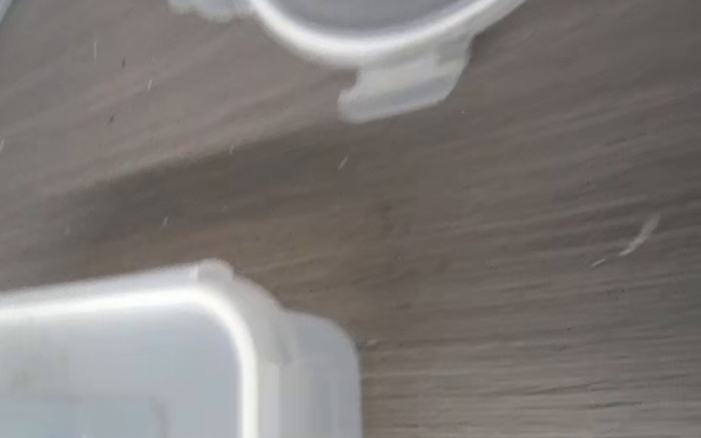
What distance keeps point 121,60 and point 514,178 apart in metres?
0.20

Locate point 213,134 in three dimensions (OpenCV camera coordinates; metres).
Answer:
(-0.061, -0.032, 0.253)

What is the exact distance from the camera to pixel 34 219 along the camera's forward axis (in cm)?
30.7

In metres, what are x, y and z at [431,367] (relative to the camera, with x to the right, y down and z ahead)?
(0.027, 0.048, 0.189)

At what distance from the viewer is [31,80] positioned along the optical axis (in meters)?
0.32

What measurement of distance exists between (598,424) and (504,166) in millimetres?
80

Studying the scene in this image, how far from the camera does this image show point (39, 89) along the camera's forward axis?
32.0 cm

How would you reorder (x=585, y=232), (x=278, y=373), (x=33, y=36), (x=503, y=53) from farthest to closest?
(x=33, y=36) → (x=503, y=53) → (x=585, y=232) → (x=278, y=373)

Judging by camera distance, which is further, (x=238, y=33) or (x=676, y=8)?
(x=238, y=33)

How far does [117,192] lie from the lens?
10.90 inches

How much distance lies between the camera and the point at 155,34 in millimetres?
281

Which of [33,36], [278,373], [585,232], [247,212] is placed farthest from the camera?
[33,36]

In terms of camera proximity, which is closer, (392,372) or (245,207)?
(392,372)

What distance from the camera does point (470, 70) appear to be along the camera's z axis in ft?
0.67

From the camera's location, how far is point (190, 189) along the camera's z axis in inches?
10.01

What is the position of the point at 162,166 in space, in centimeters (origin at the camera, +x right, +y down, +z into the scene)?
(-8.8, -2.1, 26.5)

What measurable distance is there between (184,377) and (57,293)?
5.7 cm

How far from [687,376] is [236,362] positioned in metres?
0.12

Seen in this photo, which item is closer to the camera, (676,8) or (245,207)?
(676,8)

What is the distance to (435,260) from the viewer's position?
196mm

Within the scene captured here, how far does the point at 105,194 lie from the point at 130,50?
67mm

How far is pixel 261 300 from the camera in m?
0.15

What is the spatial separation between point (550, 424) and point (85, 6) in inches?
11.54
